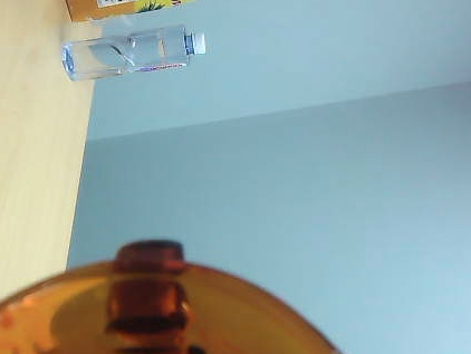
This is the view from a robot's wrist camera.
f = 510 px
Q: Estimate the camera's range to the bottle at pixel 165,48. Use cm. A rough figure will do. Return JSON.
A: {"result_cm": 81}
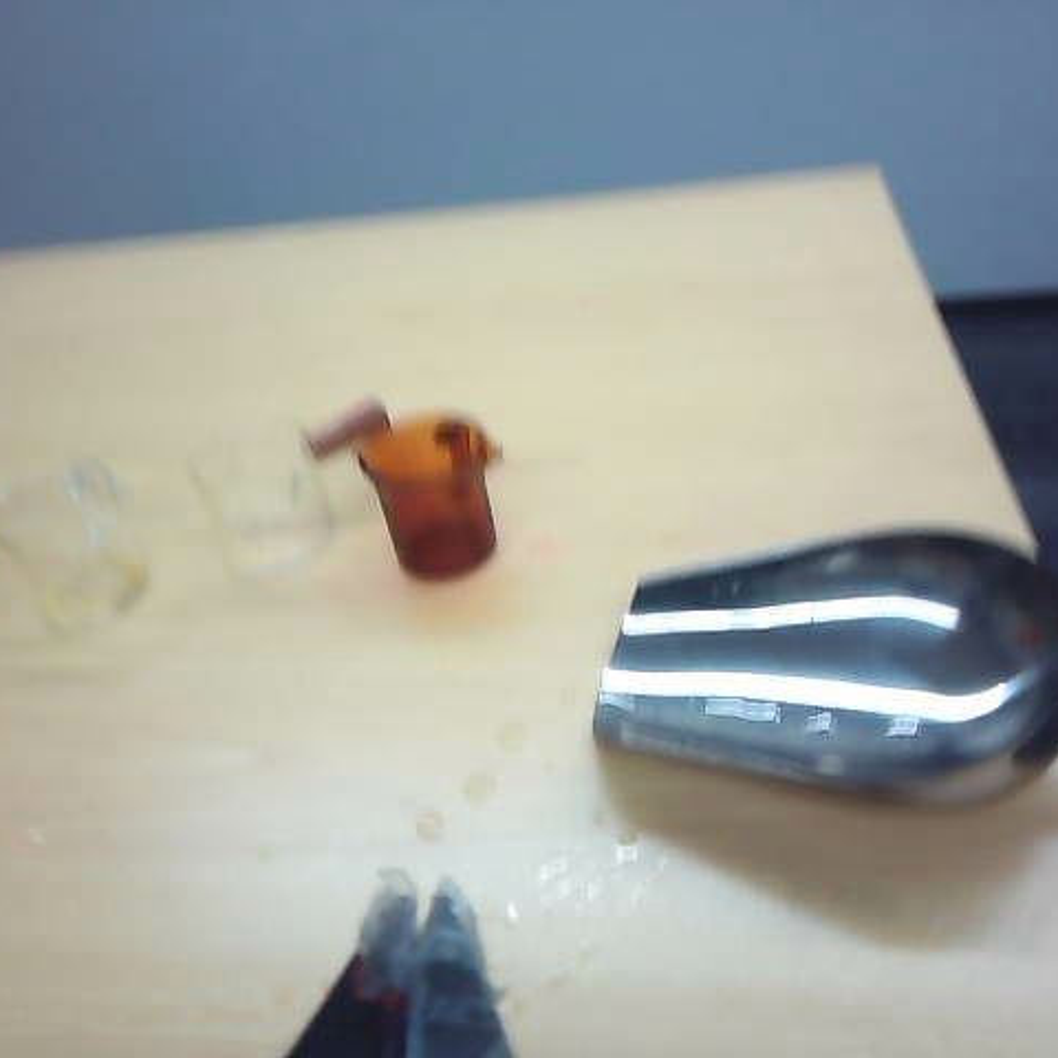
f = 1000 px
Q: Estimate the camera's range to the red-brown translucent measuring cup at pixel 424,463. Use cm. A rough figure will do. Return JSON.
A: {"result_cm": 48}
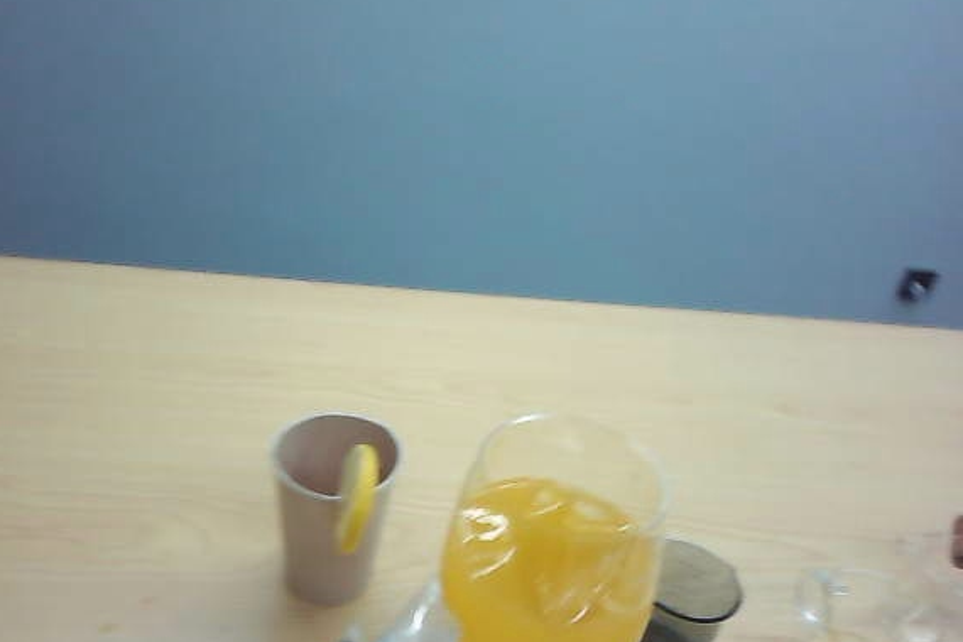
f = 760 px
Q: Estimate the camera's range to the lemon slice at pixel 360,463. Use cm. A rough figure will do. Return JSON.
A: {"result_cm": 37}
